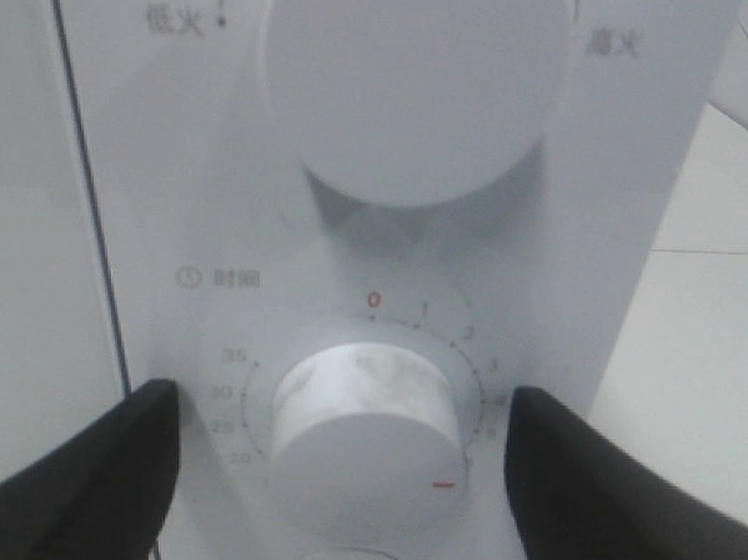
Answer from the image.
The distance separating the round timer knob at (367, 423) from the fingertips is 2 cm.
